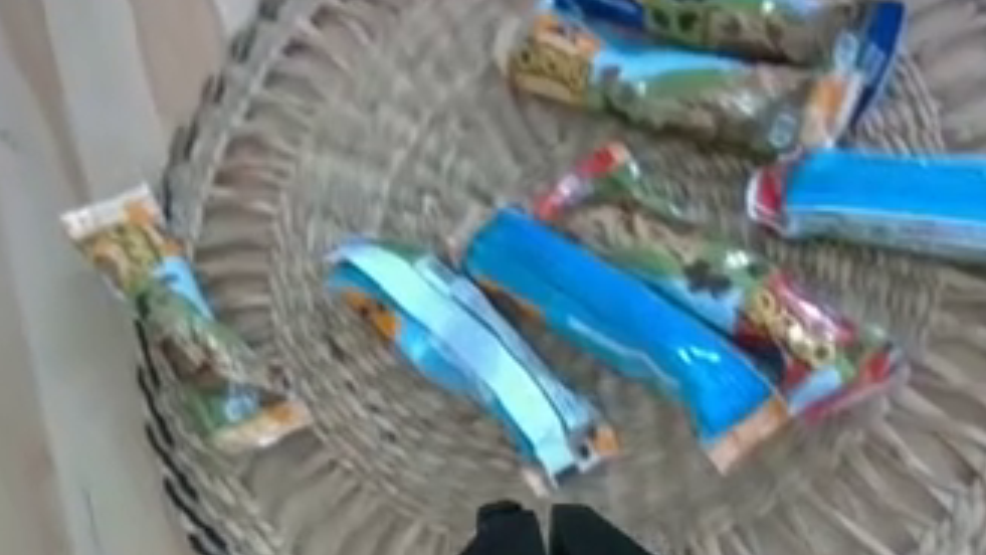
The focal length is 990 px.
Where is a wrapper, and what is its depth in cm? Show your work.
Pixel: (523, 260)
Edges: (487, 224), (765, 437)
Span in pixels = sqrt((765 - 487)^2 + (437 - 224)^2) = 350 px
Actual span: about 11.9 cm
Distance = focal length * actual span / span in pixels = 990 * 11.9 / 350 = 33.7 cm
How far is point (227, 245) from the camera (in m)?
0.408
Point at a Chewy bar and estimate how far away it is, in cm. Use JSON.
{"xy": [236, 399], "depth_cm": 36.1}
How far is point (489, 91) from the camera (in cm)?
38.9
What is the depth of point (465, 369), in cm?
33.4
